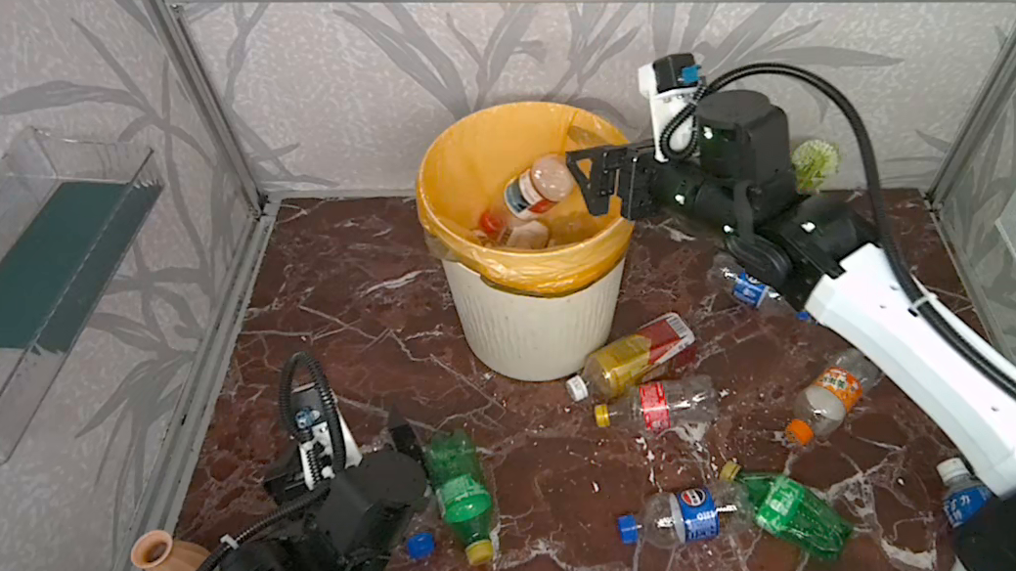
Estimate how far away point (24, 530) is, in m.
0.758
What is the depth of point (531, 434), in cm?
95.4
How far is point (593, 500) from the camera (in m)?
0.898
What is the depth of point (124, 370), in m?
0.927
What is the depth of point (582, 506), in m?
0.893
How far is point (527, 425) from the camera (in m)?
0.961
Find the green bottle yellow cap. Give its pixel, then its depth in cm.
(453, 456), 87.6 cm
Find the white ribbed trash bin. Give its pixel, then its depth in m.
(515, 334), 0.903 m
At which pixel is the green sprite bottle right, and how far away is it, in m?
(796, 514), 0.880 m
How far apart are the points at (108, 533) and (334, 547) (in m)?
0.544
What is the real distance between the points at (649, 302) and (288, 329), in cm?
53.7
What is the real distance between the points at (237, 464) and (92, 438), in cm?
16.5
